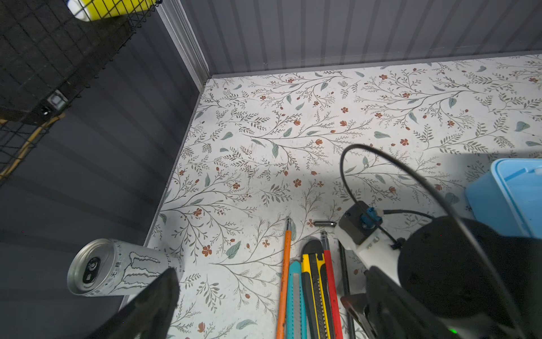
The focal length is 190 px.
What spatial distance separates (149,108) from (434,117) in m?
0.63

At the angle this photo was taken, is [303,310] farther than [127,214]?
No

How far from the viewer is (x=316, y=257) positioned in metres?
0.30

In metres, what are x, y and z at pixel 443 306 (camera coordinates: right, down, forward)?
(0.090, 0.067, 0.099)

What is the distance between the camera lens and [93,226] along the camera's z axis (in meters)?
0.32

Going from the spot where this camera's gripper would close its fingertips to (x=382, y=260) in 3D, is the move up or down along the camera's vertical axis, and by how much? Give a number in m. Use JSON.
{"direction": "down", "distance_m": 0.034}

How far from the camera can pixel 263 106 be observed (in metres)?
0.50

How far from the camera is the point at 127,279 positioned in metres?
0.23

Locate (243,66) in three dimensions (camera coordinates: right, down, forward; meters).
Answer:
(-0.089, -0.306, 0.605)

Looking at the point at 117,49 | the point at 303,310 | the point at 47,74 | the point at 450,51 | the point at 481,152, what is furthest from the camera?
the point at 450,51

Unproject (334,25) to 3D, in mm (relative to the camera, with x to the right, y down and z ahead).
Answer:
(162, -344, 488)

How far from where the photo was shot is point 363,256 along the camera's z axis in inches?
7.85

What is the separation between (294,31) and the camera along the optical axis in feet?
1.67

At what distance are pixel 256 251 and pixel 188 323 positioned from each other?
143mm

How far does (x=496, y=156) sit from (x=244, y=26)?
24.16 inches

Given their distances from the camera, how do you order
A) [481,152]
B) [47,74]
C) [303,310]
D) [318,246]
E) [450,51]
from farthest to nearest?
[450,51], [481,152], [318,246], [303,310], [47,74]

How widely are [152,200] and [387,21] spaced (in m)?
0.69

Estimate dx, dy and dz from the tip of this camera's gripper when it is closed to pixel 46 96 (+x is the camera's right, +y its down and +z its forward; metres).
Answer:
(-0.167, -0.102, 0.048)

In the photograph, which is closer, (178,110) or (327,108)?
(327,108)

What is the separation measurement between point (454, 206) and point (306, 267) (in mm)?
272

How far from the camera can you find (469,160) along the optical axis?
0.36 m

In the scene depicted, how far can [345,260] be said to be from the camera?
305 mm

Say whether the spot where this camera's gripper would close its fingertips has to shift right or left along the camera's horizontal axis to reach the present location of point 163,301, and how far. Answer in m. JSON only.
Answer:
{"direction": "left", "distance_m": 0.046}

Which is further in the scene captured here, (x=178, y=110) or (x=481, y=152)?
(x=178, y=110)

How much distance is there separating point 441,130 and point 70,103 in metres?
0.57

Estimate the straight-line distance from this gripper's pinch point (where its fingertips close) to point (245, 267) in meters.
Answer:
0.26

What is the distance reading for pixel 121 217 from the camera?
1.203 feet
